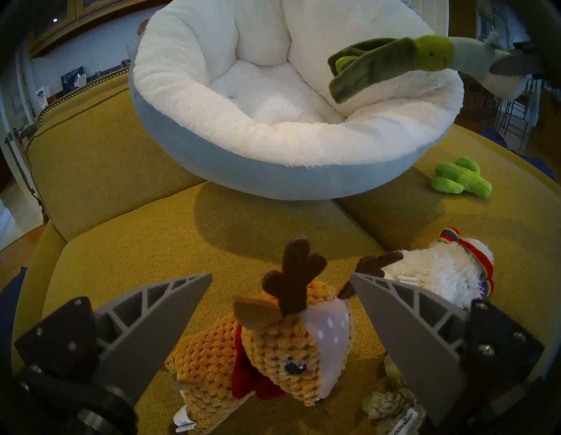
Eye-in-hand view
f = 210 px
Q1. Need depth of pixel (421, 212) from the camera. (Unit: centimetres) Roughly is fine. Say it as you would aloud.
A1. Thirty-two centimetres.

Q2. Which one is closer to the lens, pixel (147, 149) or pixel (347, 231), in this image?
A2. Pixel (347, 231).

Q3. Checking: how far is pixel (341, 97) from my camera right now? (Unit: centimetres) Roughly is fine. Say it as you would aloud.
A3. Twenty-three centimetres.

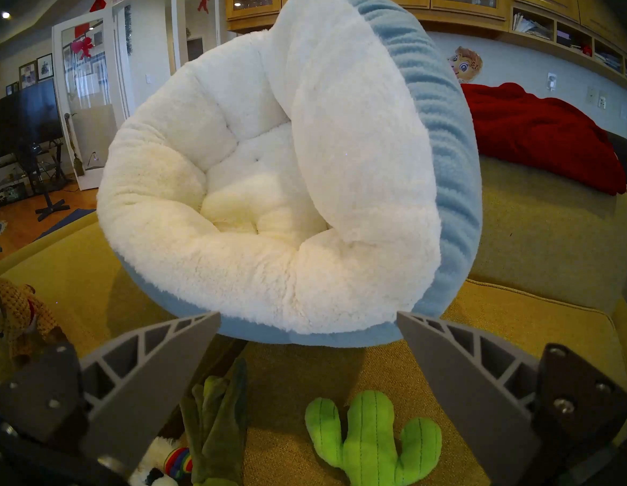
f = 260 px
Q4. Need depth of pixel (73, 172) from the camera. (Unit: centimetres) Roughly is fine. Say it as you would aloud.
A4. Two hundred ninety-nine centimetres.

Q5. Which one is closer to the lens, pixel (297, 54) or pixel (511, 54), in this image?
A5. Pixel (297, 54).

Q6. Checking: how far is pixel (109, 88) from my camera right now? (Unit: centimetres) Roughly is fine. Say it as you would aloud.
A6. Two hundred forty-two centimetres.

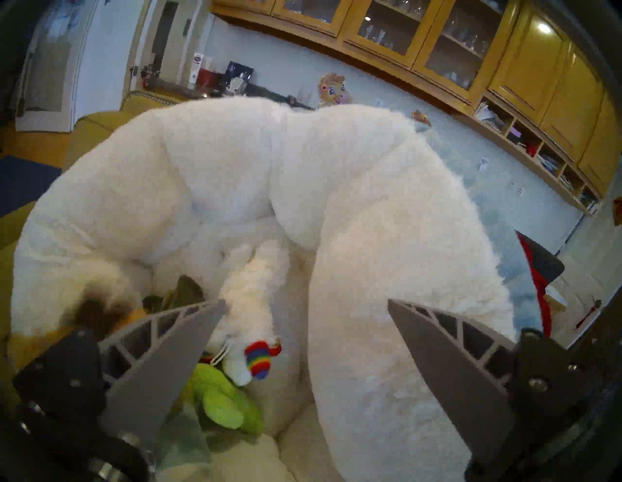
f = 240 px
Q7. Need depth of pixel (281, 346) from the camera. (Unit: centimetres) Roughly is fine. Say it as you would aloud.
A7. Twenty-nine centimetres.

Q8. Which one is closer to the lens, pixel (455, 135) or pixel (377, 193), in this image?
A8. Pixel (377, 193).

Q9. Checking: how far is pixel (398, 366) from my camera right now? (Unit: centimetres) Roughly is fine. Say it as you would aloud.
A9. Thirteen centimetres.

